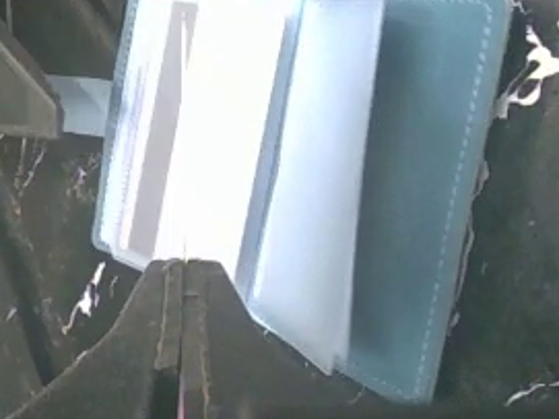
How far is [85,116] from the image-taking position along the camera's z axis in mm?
322

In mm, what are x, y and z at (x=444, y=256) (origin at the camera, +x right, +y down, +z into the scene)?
(39, 11, 219)

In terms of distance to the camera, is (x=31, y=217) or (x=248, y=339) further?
(x=31, y=217)

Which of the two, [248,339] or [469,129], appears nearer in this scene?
[248,339]

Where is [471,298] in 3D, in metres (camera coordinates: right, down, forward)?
(0.047, 0.021, 0.227)

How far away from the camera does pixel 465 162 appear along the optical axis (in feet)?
0.707

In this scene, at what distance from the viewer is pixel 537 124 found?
0.215 m

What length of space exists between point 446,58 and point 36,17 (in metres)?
0.174

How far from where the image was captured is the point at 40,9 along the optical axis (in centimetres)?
32.7

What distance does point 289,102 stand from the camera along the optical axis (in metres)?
0.260

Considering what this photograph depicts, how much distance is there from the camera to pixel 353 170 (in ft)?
0.766

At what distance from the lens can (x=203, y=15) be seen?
286mm

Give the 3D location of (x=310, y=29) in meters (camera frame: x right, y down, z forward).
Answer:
(0.008, -0.051, 0.256)

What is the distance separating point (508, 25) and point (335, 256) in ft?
0.234

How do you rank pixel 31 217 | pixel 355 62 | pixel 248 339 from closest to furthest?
pixel 248 339, pixel 355 62, pixel 31 217

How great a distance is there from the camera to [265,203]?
0.864ft

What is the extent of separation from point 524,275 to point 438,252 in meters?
0.020

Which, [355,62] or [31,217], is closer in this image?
[355,62]

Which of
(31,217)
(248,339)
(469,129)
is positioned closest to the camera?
(248,339)

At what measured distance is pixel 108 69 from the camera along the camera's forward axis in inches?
12.56

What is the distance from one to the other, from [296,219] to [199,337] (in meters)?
0.145
